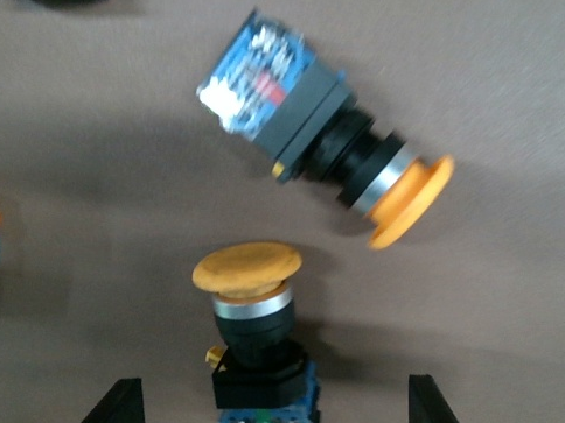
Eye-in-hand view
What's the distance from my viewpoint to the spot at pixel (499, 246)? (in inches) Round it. 6
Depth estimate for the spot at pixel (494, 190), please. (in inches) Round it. 6
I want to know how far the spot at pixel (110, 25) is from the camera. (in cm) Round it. 18
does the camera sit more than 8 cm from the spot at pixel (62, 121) Yes
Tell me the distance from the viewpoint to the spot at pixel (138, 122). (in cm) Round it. 18
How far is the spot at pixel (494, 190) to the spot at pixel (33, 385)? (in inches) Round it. 9
